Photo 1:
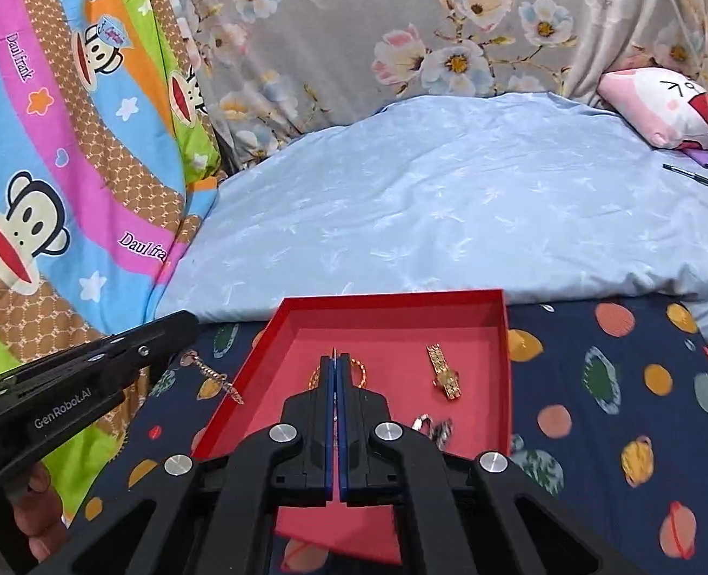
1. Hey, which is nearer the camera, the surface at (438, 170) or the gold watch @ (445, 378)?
The gold watch @ (445, 378)
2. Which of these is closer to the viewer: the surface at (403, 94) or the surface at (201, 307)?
The surface at (201, 307)
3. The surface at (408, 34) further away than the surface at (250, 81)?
No
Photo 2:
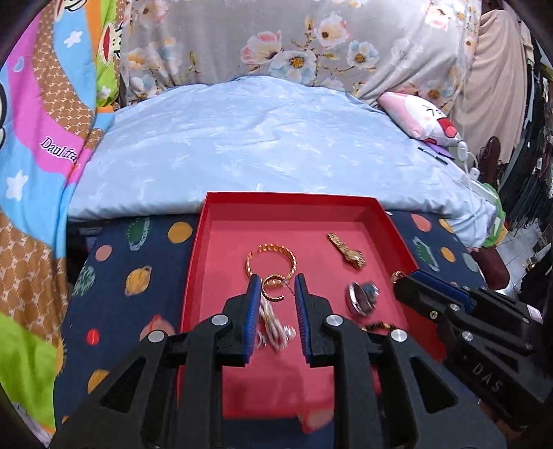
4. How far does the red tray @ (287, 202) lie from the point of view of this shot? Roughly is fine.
Approximately 280 millimeters
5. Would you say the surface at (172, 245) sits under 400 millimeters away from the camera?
Yes
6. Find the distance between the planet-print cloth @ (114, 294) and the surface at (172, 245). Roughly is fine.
Approximately 102 millimeters
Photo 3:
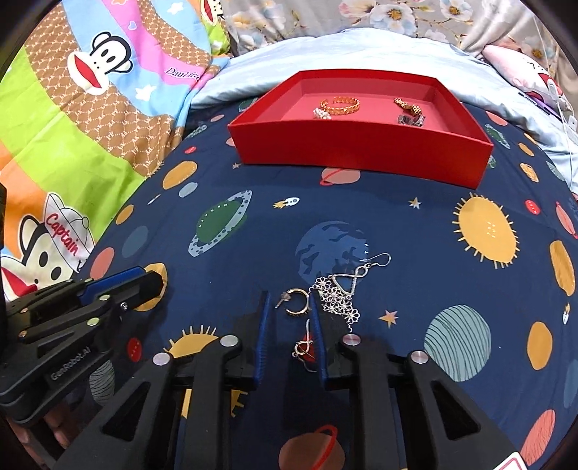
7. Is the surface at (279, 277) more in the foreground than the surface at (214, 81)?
Yes
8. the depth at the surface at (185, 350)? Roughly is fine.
Approximately 126 millimeters
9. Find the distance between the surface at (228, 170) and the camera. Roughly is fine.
Approximately 234 millimeters
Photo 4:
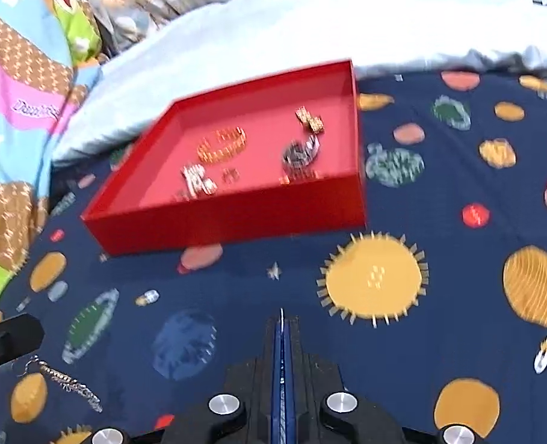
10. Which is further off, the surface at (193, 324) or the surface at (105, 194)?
The surface at (105, 194)
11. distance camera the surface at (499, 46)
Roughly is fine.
Approximately 383 millimeters
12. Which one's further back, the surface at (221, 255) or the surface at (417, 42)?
The surface at (417, 42)
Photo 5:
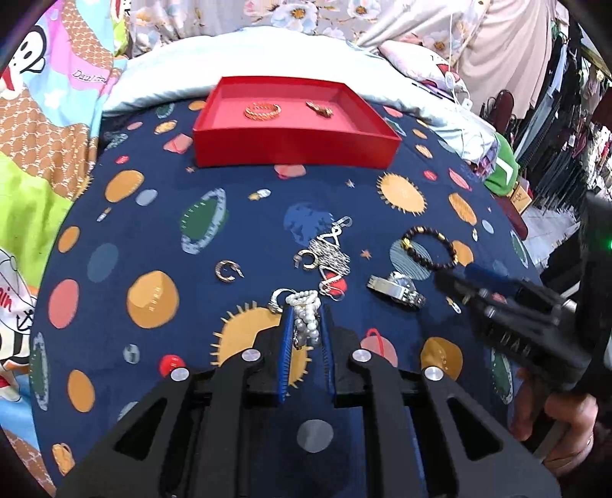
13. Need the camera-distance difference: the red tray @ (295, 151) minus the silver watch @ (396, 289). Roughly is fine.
Approximately 72 millimeters
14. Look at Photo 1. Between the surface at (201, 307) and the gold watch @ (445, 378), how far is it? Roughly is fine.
Approximately 344 millimeters
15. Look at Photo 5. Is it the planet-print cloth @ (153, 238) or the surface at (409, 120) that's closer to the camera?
The planet-print cloth @ (153, 238)
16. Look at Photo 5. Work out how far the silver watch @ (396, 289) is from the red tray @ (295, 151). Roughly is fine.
Approximately 180 millimeters
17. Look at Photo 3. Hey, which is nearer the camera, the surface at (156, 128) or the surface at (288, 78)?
The surface at (288, 78)
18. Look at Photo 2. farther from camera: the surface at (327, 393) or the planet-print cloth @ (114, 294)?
The planet-print cloth @ (114, 294)
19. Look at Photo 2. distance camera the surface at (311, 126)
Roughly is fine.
Approximately 536 millimeters
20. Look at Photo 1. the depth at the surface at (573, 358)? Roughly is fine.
Approximately 261 millimeters
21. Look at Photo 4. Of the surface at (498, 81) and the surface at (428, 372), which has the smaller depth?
The surface at (428, 372)
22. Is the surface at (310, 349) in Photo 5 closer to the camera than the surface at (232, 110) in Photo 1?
Yes
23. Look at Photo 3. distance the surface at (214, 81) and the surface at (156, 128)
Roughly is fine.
Approximately 219 millimeters
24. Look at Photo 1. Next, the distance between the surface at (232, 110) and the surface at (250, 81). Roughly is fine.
Approximately 129 millimeters
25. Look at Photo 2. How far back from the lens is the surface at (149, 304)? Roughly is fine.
Approximately 191 millimeters
